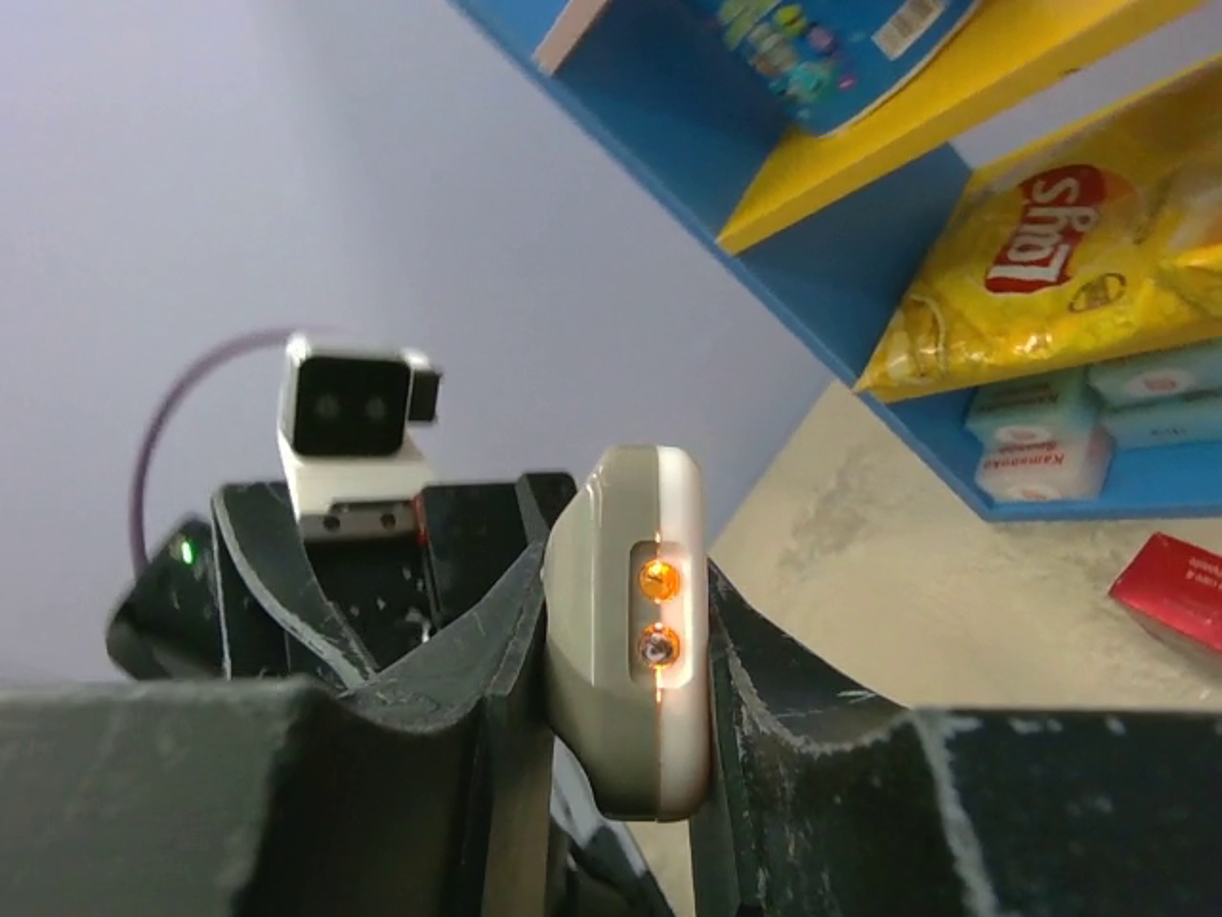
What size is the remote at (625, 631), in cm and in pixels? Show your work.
Actual span: about 4.4 cm
Opposite edges: (622, 448), (630, 820)
Span in pixels = sqrt((630 - 622)^2 + (820 - 448)^2) = 372 px
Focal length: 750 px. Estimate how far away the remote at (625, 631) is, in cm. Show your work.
Depth = focal length * actual span / span in pixels = 750 * 4.4 / 372 = 8.9 cm
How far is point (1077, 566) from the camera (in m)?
0.437
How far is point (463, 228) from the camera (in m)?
0.664
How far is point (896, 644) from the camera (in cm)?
50.8
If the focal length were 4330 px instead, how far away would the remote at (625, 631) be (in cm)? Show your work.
Depth = focal length * actual span / span in pixels = 4330 * 4.4 / 372 = 51.2 cm
